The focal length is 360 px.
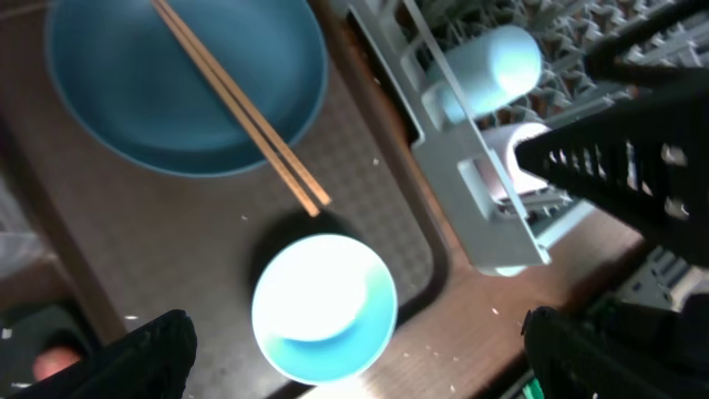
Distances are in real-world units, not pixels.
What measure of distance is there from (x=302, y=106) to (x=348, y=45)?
0.330 feet

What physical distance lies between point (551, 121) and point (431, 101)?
186 mm

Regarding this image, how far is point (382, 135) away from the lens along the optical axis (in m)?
0.374

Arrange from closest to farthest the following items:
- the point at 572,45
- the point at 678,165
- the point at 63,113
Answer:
1. the point at 678,165
2. the point at 63,113
3. the point at 572,45

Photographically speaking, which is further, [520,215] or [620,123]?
[520,215]

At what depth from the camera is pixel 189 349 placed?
0.097 m

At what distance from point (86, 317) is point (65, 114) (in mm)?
165

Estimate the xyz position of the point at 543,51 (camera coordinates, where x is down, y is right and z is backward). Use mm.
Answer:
(-183, 229, -438)

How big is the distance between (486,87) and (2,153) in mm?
384

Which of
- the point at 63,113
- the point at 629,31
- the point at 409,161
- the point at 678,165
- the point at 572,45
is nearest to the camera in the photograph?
the point at 678,165

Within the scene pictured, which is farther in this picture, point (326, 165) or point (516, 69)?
point (326, 165)

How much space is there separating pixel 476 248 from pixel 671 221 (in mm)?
263

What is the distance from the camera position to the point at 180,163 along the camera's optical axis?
0.966ft

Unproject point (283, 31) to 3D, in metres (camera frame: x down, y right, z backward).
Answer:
(-0.157, -0.068, -0.333)

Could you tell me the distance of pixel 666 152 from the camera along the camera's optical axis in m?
0.113

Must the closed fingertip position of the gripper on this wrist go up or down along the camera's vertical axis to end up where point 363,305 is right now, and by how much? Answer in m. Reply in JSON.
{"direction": "down", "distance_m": 0.067}

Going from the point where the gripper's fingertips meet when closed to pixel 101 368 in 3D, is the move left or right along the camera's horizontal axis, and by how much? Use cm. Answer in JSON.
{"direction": "left", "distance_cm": 4.5}

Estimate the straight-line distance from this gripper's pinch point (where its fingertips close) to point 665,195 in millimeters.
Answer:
115

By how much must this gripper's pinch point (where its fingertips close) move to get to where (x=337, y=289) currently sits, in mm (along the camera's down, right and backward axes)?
(51, -17, -248)

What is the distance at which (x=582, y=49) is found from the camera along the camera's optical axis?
1.474 feet

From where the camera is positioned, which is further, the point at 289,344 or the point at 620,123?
the point at 289,344

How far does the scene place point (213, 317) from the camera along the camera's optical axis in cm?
31.2

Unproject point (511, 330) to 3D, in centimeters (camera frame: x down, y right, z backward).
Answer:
(14.9, 17.7, -40.9)

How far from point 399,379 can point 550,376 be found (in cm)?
31.4

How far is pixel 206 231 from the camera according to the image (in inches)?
12.44

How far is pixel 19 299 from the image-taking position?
0.270 metres

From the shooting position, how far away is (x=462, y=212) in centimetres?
36.3
